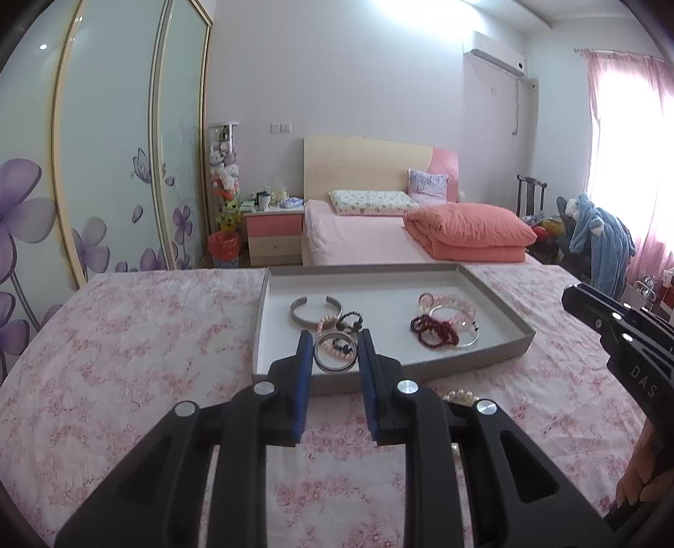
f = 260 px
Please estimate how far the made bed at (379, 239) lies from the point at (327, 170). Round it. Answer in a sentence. Measured in 3D, the distance from the made bed at (379, 239) to the point at (327, 170) is 1.0 m.
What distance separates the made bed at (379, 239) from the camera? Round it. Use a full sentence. The distance from the camera to the made bed at (379, 239) comes out to 1.5 m.
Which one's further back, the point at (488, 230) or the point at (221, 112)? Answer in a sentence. Between the point at (488, 230) and the point at (221, 112), the object deeper in the scene is the point at (221, 112).
